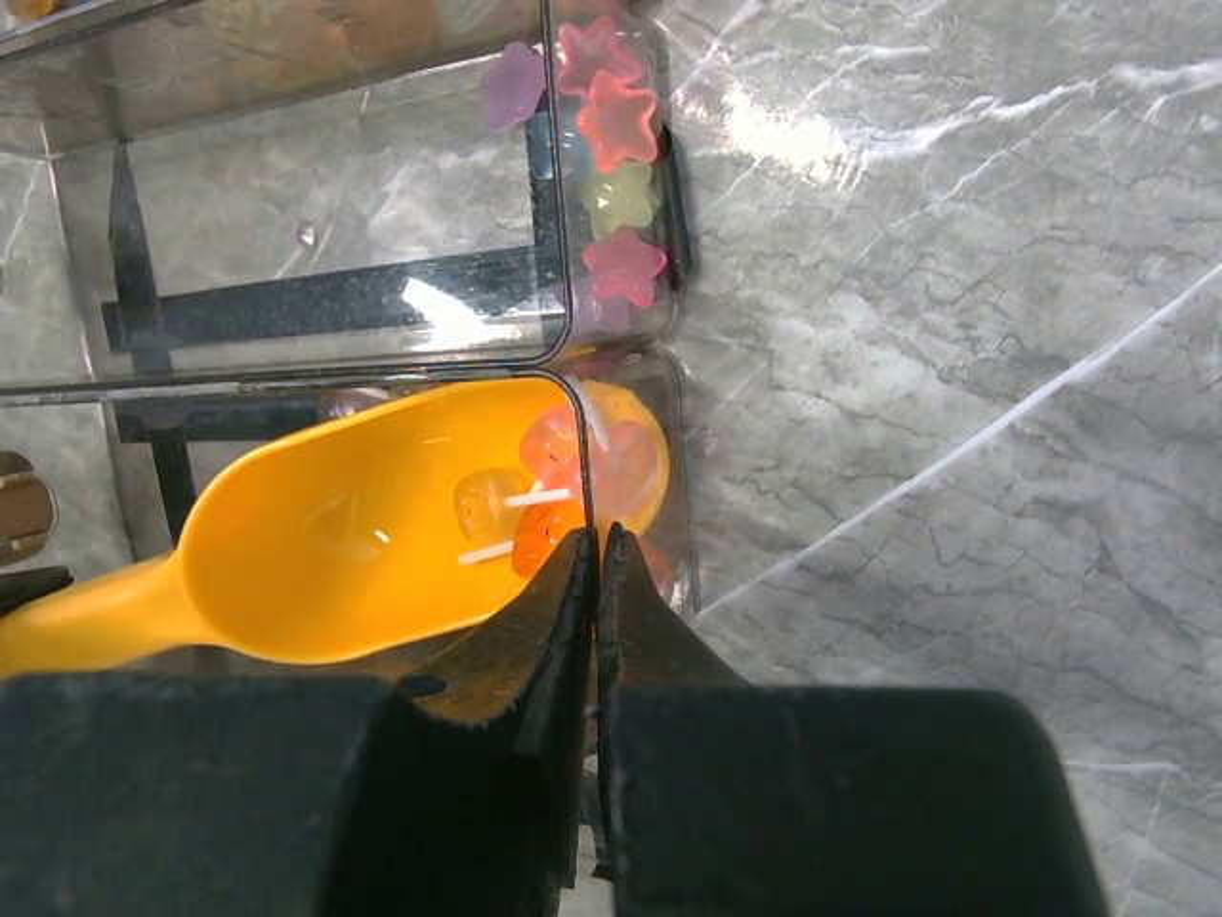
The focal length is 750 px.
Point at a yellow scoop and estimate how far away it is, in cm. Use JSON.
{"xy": [319, 549], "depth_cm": 19.6}
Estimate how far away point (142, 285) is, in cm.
25.3
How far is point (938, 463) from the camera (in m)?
0.170
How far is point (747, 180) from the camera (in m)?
0.173
